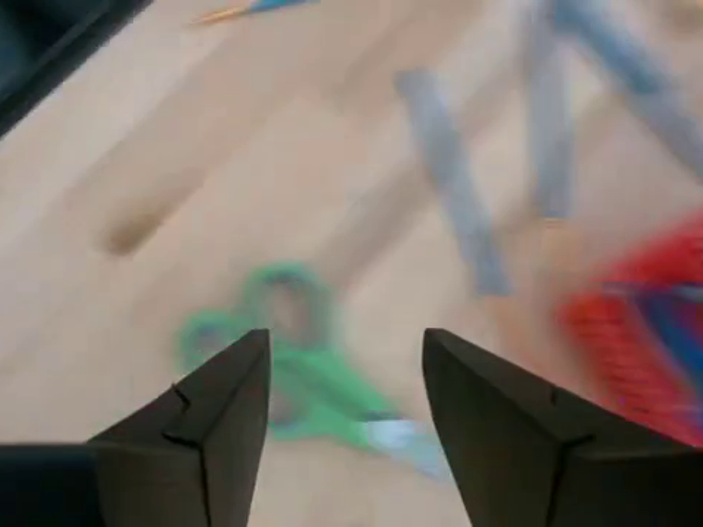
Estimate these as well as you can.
jaw tips to the green-handled scissors forward along the tool axis ... 87 mm
